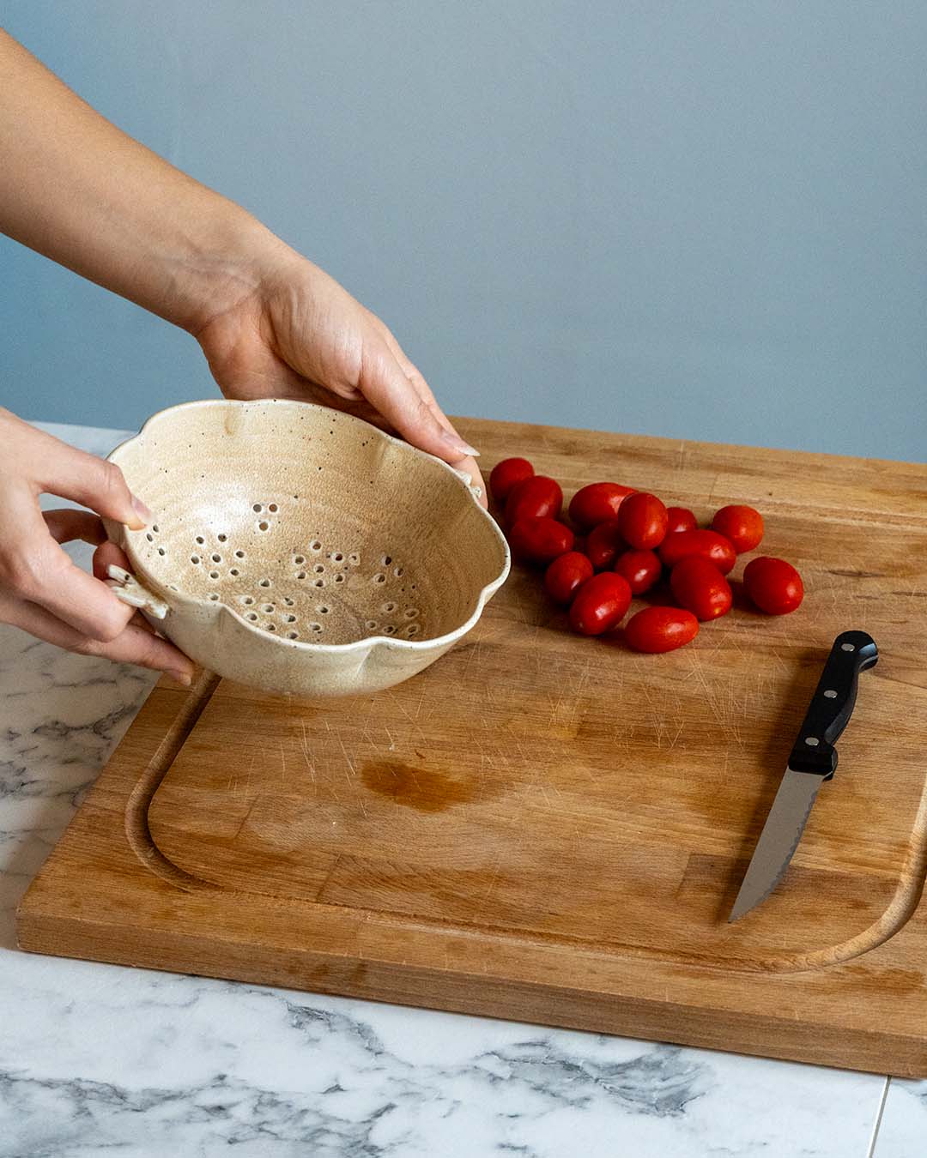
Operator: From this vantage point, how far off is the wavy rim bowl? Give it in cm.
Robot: I'd estimate 84.3 cm.
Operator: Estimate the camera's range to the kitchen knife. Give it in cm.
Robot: Estimated at 90.4 cm.
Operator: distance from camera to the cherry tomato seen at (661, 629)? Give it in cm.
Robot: Its depth is about 97.7 cm.
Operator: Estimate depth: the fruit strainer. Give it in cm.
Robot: Close to 100.0 cm.
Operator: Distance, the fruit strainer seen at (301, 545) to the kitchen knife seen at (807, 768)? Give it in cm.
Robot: The distance is about 26.9 cm.
